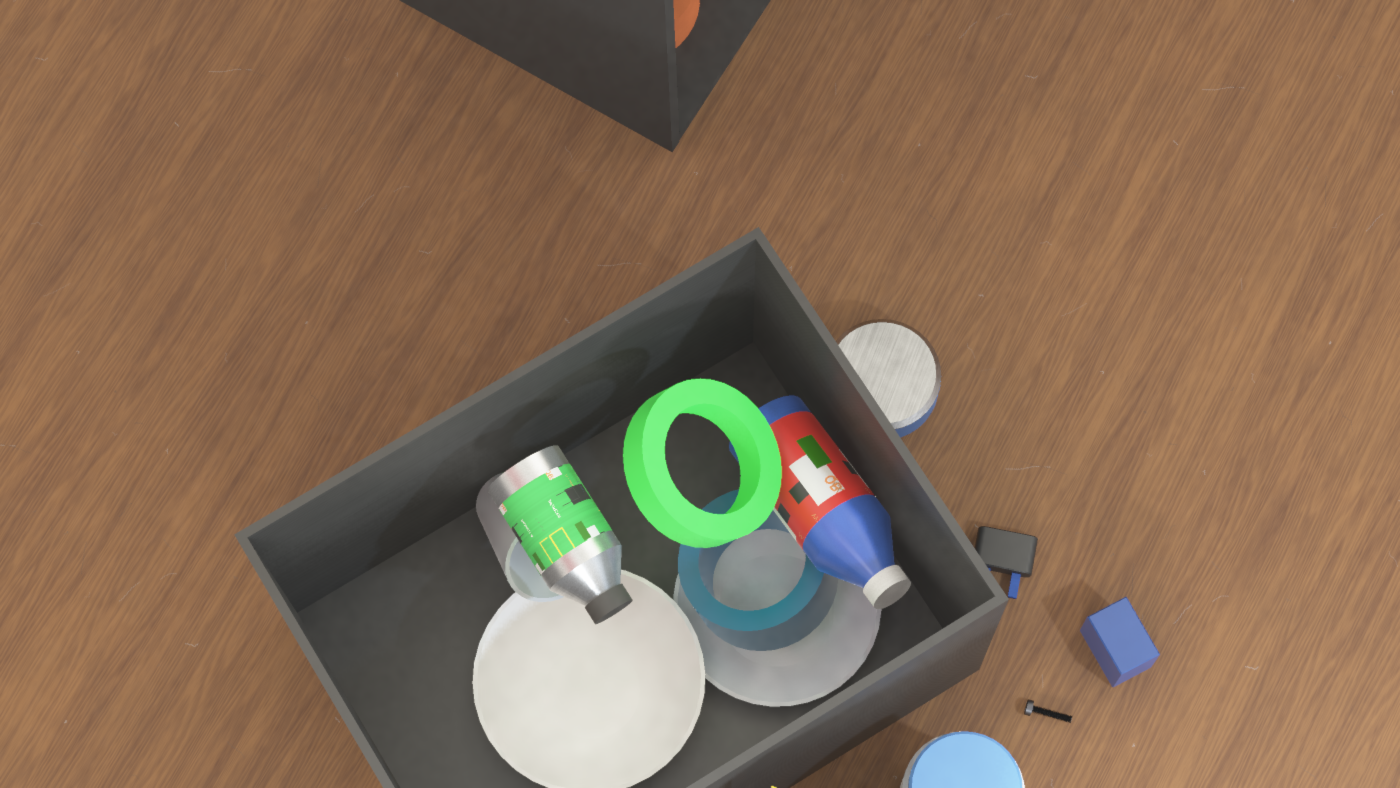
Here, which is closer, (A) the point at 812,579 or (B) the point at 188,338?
(A) the point at 812,579

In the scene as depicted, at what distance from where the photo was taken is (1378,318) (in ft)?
6.75

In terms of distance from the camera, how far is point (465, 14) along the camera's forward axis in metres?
2.09

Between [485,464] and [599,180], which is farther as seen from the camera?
[599,180]

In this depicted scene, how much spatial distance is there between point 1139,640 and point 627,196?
50.8 centimetres

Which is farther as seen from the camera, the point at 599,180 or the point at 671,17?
the point at 599,180

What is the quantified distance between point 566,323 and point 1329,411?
1.857ft

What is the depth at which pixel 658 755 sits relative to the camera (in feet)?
6.33

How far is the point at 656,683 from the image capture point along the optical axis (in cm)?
197.2

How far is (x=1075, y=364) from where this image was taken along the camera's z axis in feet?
6.73

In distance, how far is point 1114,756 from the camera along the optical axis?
1.96 metres

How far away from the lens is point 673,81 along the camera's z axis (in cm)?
199.1

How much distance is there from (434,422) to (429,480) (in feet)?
0.33

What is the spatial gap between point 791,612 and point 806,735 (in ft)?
0.44

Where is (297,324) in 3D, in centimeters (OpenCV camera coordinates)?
(-30.0, -5.2, 206.6)

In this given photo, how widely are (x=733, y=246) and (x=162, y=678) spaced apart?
52.6 centimetres

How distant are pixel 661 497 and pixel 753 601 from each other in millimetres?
209

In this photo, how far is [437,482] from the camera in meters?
1.92

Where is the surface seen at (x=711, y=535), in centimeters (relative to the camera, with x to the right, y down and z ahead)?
(0.8, 9.3, 182.4)

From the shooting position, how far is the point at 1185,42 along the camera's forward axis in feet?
6.98

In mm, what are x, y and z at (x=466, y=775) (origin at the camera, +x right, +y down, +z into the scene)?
(-165, 270, 1961)
